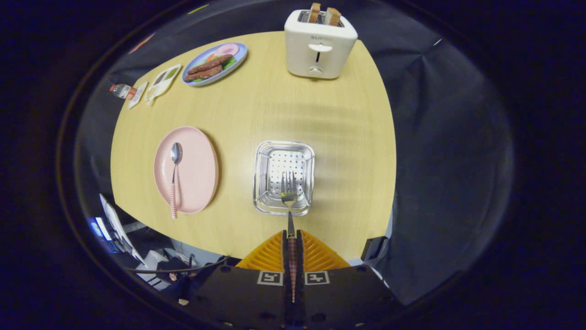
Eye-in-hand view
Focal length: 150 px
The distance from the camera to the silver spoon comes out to 25.6 cm.
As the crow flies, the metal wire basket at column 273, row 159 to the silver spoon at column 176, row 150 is 24.1 cm.
